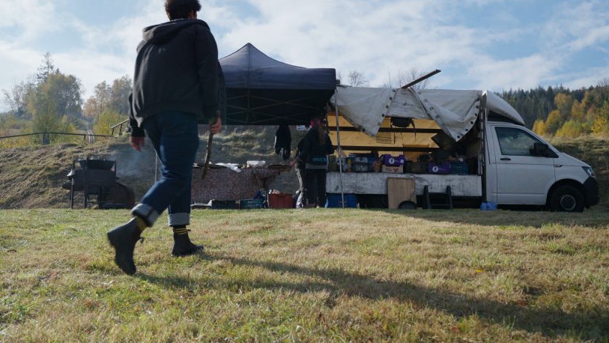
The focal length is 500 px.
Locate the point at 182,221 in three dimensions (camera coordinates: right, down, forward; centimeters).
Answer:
(-91, 37, 368)

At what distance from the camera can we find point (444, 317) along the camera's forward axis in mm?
2192

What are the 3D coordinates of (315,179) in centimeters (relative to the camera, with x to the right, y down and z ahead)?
(23, 16, 1031)

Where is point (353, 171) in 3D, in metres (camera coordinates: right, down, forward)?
(1.00, 0.01, 10.17)

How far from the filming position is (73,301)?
2.50 meters

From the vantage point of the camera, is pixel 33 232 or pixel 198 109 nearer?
pixel 198 109

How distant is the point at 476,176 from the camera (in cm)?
1004

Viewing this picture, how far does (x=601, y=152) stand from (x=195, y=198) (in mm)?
18893

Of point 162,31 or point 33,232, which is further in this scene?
point 33,232

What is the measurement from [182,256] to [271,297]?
136 centimetres

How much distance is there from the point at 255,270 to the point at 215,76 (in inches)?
54.4

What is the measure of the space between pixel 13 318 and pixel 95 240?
92.6 inches

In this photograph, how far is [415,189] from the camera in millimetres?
9989

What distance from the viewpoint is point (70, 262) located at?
336cm

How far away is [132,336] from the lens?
1.97 m

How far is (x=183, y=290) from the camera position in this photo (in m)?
2.68

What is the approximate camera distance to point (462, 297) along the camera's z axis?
2509mm

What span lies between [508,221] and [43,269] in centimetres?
524

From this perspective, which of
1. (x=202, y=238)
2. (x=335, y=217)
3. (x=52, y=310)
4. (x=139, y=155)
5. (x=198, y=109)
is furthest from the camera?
(x=139, y=155)

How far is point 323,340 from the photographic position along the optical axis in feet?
6.40

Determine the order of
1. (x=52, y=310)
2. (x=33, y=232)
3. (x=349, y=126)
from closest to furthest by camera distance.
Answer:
(x=52, y=310), (x=33, y=232), (x=349, y=126)

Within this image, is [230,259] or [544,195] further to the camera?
[544,195]

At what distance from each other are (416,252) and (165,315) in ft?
6.92
